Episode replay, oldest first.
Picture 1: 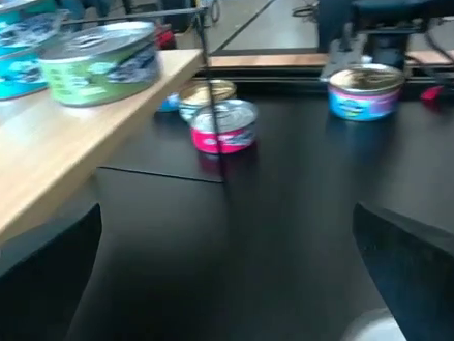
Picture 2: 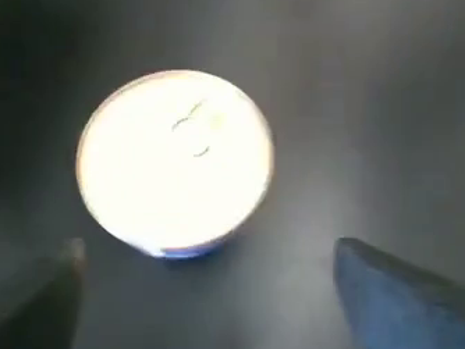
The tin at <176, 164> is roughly 8.9 centimetres across.
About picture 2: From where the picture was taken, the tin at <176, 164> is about 20.1 centimetres away.
